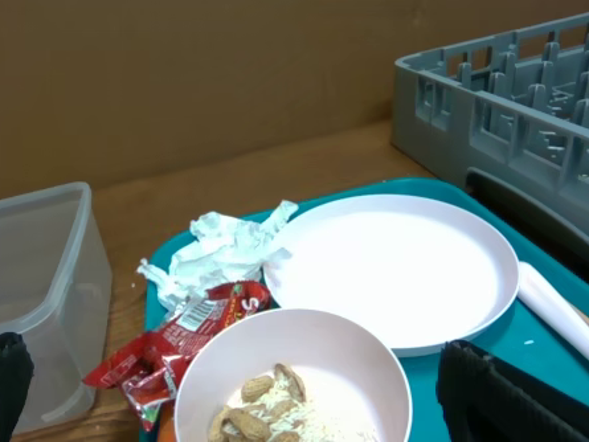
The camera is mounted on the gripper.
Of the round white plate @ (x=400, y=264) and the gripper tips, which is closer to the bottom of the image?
The gripper tips.
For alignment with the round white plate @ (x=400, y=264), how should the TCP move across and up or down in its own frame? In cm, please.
13.4 centimeters right, then 12.5 centimeters down.
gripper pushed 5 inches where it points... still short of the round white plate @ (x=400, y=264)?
Yes.
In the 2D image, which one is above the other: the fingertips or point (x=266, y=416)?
The fingertips.
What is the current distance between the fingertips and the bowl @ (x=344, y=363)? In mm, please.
184 millimeters.
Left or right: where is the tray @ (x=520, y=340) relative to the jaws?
Right.
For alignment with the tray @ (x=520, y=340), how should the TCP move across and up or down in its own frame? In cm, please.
18.0 centimeters right, then 12.3 centimeters down.
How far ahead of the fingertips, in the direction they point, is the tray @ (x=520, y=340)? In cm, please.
13.3 centimeters.
